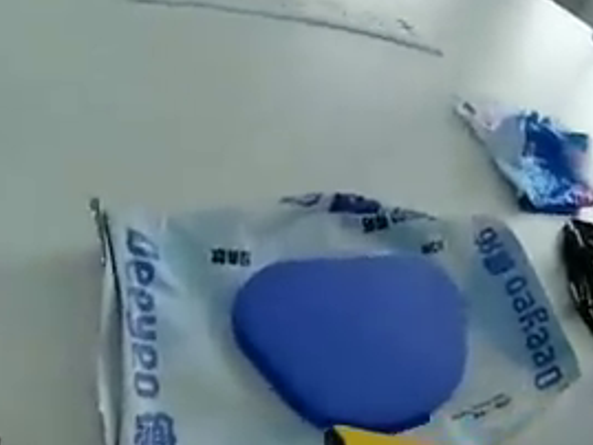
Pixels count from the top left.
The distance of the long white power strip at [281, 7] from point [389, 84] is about 0.106 m.
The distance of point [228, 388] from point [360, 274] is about 0.077 m.
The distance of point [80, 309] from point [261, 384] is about 0.069 m.
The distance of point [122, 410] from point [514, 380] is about 0.173 m.
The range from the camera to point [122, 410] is 0.124 m.
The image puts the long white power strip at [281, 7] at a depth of 0.346 m.
